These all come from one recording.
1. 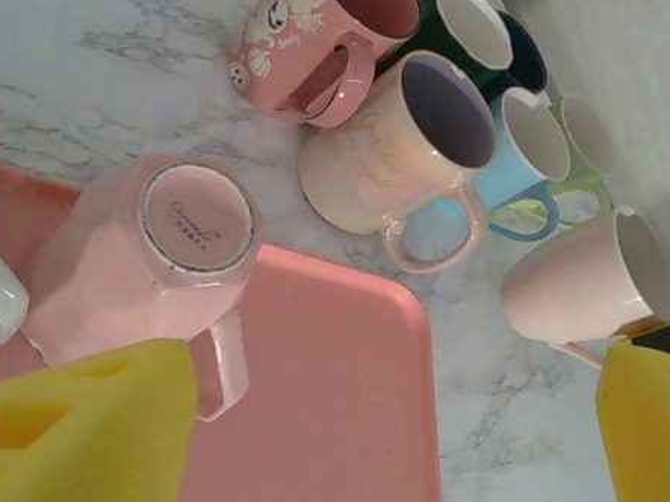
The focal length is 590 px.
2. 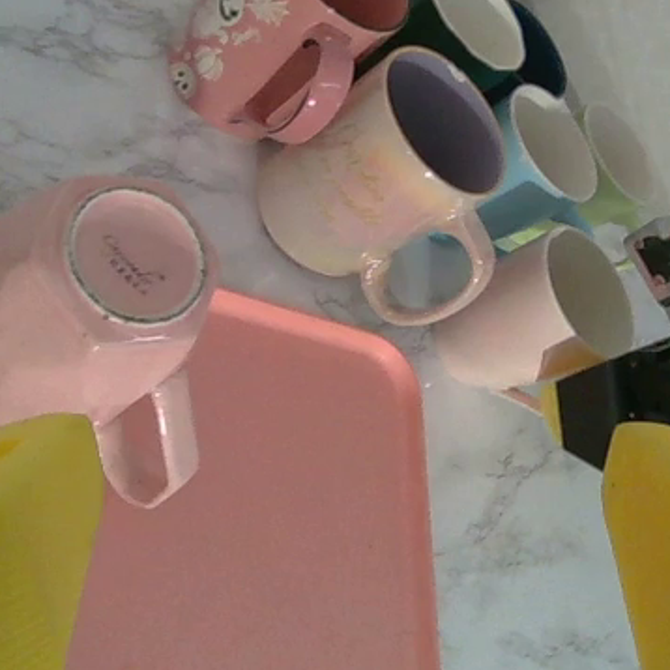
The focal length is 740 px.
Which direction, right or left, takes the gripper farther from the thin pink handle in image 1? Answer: right
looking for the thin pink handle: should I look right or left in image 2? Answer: right
